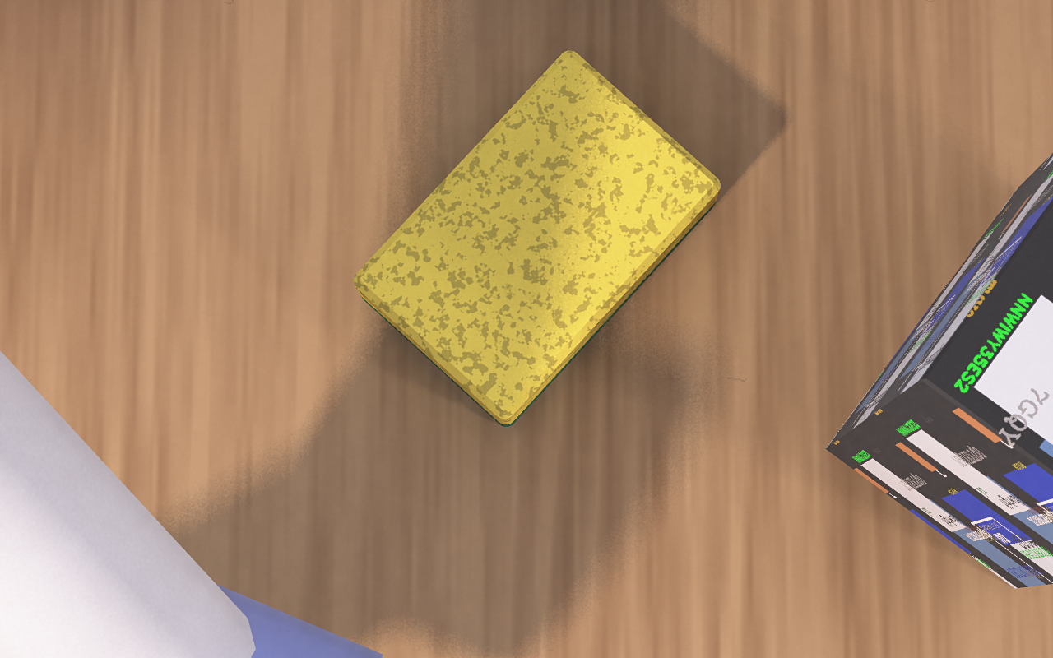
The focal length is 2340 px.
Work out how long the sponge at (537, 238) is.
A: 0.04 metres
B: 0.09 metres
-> B
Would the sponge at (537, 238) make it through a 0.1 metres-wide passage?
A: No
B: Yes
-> B
